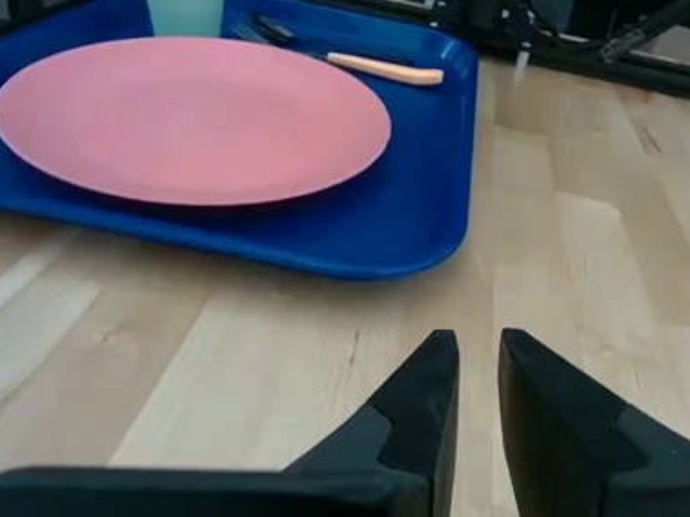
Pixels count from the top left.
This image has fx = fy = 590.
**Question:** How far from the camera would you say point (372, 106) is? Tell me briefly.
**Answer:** Roughly 458 mm from the viewpoint.

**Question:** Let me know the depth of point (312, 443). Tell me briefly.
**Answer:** 244 mm.

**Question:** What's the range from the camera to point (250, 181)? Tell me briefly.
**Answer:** 388 mm.

